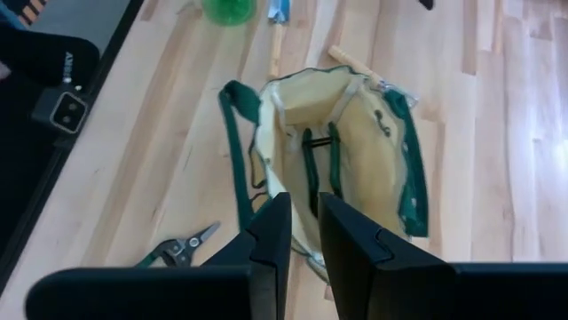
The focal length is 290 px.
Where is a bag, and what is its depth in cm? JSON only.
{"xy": [334, 145], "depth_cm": 37.1}
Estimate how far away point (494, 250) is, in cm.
36.8
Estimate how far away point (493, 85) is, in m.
0.440
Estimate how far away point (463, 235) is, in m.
0.372
